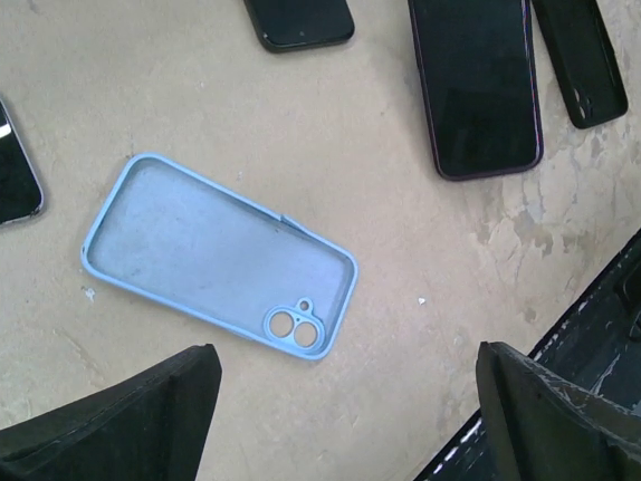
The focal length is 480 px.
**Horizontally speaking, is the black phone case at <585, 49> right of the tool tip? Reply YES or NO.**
YES

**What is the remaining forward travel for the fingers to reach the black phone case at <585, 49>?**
378 millimetres along the approach axis.

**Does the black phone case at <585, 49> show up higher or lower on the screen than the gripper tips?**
In the picture, the black phone case at <585, 49> appears higher than the gripper tips.

